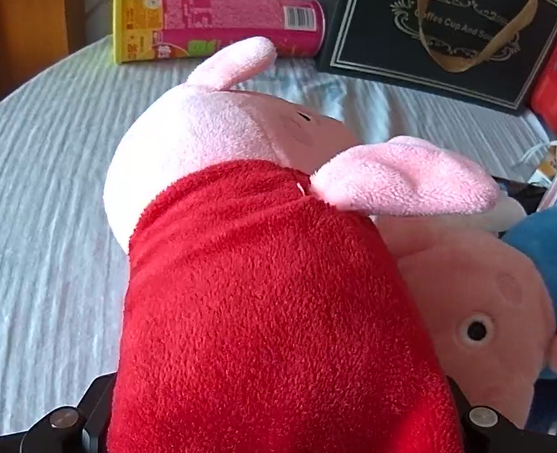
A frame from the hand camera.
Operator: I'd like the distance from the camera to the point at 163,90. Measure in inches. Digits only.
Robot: 13.3
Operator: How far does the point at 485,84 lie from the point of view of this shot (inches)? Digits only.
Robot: 16.4
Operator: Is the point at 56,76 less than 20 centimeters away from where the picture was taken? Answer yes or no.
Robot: no
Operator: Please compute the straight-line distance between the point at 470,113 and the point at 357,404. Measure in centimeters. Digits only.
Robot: 44.3
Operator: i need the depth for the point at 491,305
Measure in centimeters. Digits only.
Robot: 14.3
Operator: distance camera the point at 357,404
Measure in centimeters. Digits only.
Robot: 7.0
